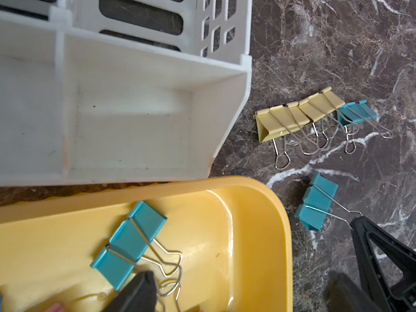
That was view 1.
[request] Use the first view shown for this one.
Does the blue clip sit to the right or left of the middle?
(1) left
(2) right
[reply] (1) left
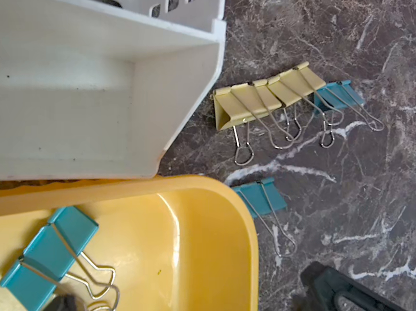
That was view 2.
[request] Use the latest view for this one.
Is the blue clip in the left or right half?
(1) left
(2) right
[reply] (1) left
